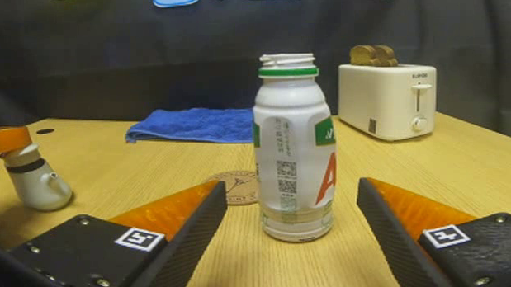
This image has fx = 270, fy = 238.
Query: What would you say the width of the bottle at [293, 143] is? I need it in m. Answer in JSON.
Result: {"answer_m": 0.050}
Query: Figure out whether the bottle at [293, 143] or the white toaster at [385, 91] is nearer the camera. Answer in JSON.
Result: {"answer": "bottle"}
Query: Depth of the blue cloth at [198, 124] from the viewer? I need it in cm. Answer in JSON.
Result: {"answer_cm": 49.9}
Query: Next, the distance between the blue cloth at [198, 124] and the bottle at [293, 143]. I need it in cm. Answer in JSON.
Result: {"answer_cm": 38.0}
